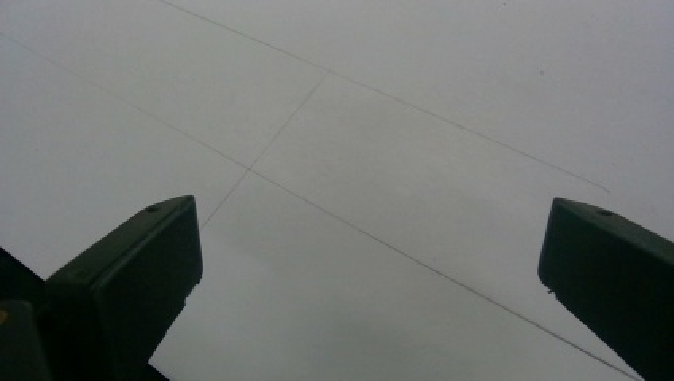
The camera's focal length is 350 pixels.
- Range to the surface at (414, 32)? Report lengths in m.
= 0.260
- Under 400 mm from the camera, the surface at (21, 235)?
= yes
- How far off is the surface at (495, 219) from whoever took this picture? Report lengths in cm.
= 19.2
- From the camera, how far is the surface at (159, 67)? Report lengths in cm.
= 24.9
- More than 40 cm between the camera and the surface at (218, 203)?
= no
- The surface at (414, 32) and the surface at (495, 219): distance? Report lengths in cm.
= 15.4
